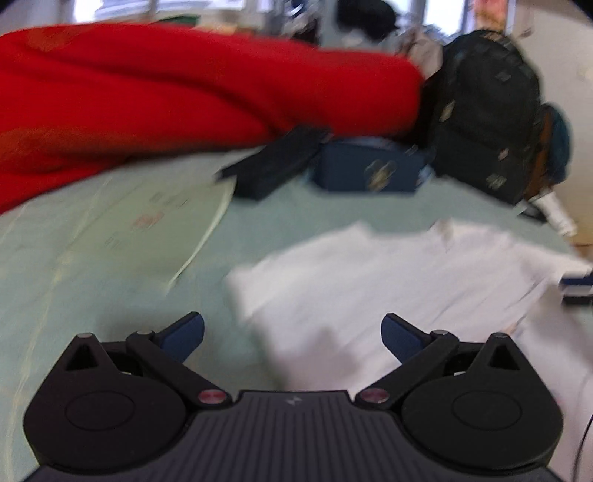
Camera-to-spot at (146,316) range? Answer: Maybe 19 cm.
Quick one: the spot at (104,320) or the spot at (94,198), which is farther out from the camera? Answer: The spot at (94,198) is the more distant one.
Based on this photo, what's the distance between the spot at (319,84) and the spot at (146,316)? Answer: About 47 cm.
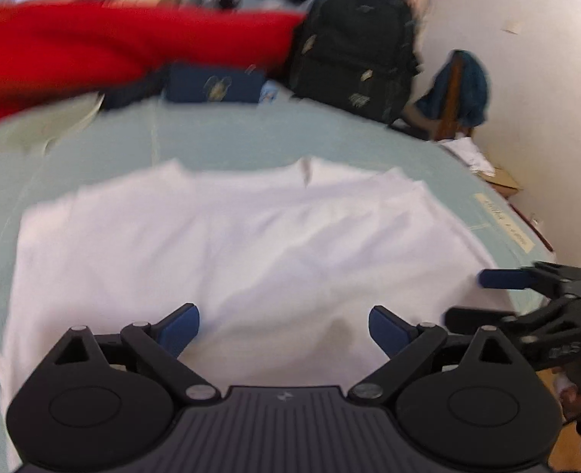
Camera-to-spot at (225,91) range? Answer: Maybe 50 cm.
Quick one: the spot at (242,189) or the spot at (223,78), which is farther out from the camera? Answer: The spot at (223,78) is the more distant one.
Based on this photo, what's the distance between the spot at (335,268) and the spot at (83,168)? Answer: About 29 cm.
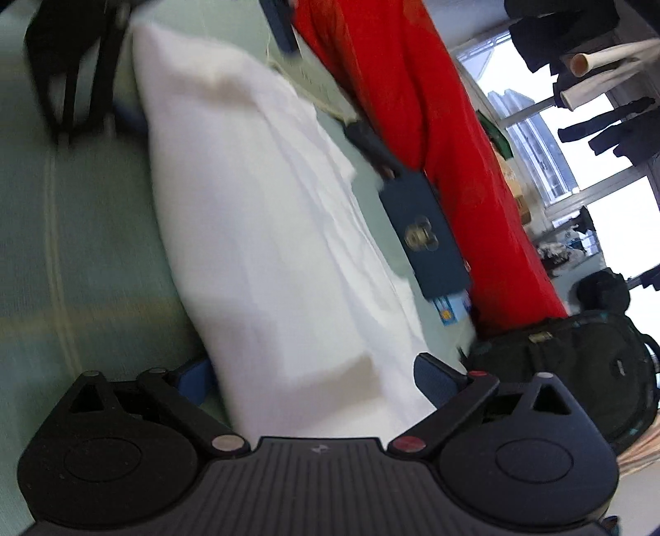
Camera-to-spot at (316,77) range? Answer: Maybe 50 cm.
Quick one: the spot at (487,123) or the spot at (374,59), which is farther out from the camera? Answer: The spot at (487,123) is the more distant one.
Based on this photo, what's the distance between the spot at (374,59) and the spot at (316,77)? Answer: About 17 cm.
